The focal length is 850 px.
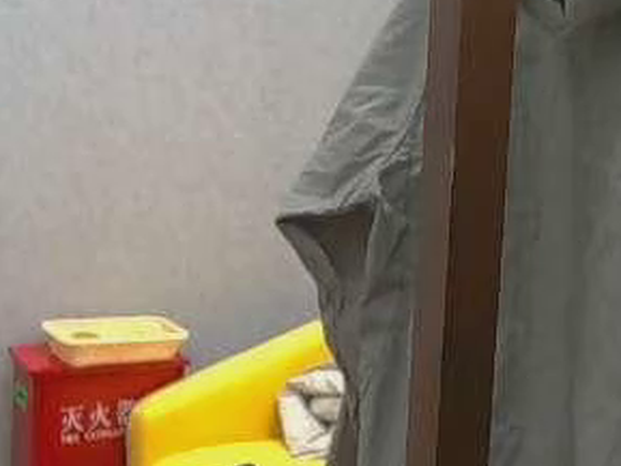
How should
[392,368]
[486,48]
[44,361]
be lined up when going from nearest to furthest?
[486,48] → [392,368] → [44,361]

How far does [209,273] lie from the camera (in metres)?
2.19

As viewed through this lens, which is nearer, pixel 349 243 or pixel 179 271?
pixel 349 243

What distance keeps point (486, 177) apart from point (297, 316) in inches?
76.47

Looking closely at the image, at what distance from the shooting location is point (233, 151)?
220.5 cm

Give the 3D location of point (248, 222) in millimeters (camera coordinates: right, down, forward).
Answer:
(-155, -25, 2237)

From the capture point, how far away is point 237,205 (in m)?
2.22

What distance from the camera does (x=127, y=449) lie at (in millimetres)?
1901

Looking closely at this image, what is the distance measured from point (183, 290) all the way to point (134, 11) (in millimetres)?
671

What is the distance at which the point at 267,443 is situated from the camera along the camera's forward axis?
196.8 centimetres

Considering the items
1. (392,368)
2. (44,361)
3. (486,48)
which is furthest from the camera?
(44,361)

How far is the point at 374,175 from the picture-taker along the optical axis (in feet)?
1.92

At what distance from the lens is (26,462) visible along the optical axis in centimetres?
182.0

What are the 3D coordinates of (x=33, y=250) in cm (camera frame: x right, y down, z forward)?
(-60.9, 4.2, 196.4)

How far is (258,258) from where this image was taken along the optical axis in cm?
225.7

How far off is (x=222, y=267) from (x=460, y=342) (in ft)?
5.99

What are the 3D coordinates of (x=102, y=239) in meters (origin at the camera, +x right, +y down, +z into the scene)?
(-0.479, 0.018, 2.044)

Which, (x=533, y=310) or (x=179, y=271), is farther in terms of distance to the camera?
(x=179, y=271)

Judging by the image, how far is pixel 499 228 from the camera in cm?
40.7

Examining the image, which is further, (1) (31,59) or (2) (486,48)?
(1) (31,59)

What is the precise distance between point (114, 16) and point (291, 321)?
2.883 feet

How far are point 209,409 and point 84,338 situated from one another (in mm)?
311

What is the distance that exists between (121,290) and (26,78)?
518mm
